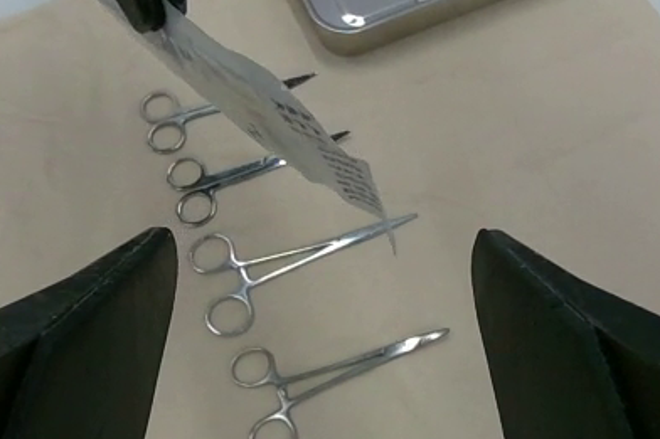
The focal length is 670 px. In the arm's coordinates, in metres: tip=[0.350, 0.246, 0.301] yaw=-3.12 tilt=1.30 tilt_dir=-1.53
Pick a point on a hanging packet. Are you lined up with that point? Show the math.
Hanging packet: at (278, 118)
Going straight down, the gripper lands at: (335, 376)
Gap right in the image: about -0.006 m
Gap up in the image: about 0.018 m
Image right, in the arm's axes = (cos(yaw), sin(yaw)) = (cos(-3.12), sin(-3.12)) = (-1.000, -0.022)
Image up, in the arm's axes = (-sin(yaw), cos(yaw)) = (0.022, -1.000)
Move = gap right * image right + gap up * image up = -0.006 * (-1.000, -0.022) + 0.018 * (0.022, -1.000) = (0.006, -0.018) m
Target = tip + move = (0.350, 0.246) + (0.006, -0.018) = (0.356, 0.228) m
Length of the move = sqrt(0.006^2 + (-0.018)^2) = 0.019 m
Lined up (within 0.02 m)? 0.019 < 0.02, so yes
